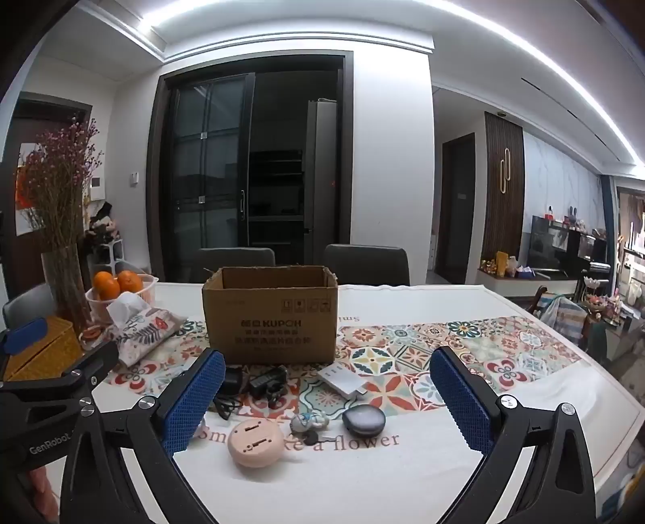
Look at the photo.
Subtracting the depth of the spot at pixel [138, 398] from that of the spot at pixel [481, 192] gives two hundred eleven centimetres.
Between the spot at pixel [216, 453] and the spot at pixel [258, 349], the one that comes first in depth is the spot at pixel [216, 453].
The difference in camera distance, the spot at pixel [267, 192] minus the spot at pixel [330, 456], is two hundred eighty-four centimetres.
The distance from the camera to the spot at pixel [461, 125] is two hundred fifty-six centimetres.
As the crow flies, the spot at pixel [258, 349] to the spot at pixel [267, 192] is three hundred three centimetres.
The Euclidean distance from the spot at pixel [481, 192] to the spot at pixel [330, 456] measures three hundred eight centimetres.
